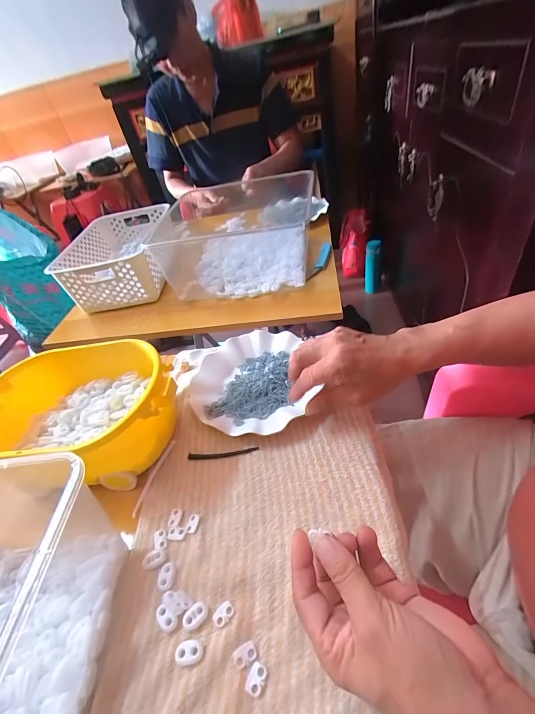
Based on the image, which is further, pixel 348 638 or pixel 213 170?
pixel 213 170

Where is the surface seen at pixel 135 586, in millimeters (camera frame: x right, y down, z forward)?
(-124, 216, 311)

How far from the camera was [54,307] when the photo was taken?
3.859 ft

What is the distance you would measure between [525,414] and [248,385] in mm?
364

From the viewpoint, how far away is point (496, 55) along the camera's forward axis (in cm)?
43.1

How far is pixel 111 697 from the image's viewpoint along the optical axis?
0.257 m

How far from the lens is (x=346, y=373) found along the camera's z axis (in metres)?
0.361

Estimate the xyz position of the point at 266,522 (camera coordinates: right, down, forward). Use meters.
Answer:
(-0.002, 0.167, 0.334)

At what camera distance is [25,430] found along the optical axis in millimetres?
452

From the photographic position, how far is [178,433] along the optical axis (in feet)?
1.450

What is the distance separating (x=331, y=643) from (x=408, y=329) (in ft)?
0.980

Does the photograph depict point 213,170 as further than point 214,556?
Yes

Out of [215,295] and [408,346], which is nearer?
[408,346]

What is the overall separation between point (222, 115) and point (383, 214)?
26.64 inches

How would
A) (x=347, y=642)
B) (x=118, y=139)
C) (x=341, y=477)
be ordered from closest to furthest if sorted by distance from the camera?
(x=347, y=642) → (x=341, y=477) → (x=118, y=139)

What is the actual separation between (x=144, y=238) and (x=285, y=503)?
81.0 cm

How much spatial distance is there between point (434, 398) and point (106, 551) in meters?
0.425

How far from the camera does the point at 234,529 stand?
333 mm

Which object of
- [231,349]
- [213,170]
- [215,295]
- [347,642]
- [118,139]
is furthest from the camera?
[118,139]

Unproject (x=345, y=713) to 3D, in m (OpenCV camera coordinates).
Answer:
(0.054, 0.248, 0.230)

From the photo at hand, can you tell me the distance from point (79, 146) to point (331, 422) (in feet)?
8.795

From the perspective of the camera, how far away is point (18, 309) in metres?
1.194

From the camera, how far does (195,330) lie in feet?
2.023
